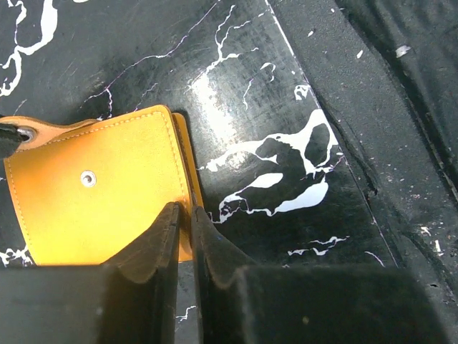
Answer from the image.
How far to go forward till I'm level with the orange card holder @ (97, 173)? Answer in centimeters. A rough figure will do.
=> 2 cm
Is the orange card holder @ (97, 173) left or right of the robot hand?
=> left
